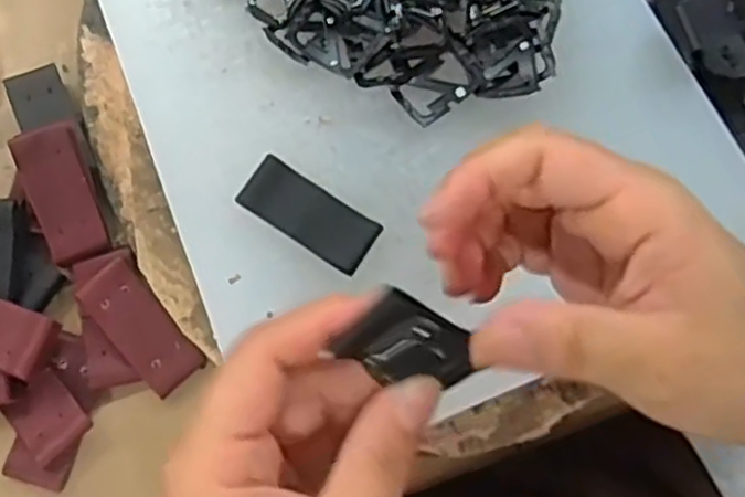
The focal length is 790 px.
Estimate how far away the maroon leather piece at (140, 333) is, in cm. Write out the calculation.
Edges: (88, 261), (179, 385)
Real size ≈ 6.9 cm
Size in pixels = sqrt((179 - 88)^2 + (385 - 261)^2) = 154 px
Depth = focal length * real size / size in pixels = 790 * 6.9 / 154 = 35.4 cm
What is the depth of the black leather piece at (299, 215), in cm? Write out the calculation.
Edges: (250, 176), (367, 253)
Real size ≈ 6.1 cm
Size in pixels = sqrt((367 - 250)^2 + (253 - 176)^2) = 140 px
Depth = focal length * real size / size in pixels = 790 * 6.1 / 140 = 34.4 cm
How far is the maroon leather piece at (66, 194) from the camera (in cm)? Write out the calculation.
Edges: (37, 129), (85, 258)
Real size ≈ 6.4 cm
Size in pixels = sqrt((85 - 37)^2 + (258 - 129)^2) = 138 px
Depth = focal length * real size / size in pixels = 790 * 6.4 / 138 = 36.6 cm
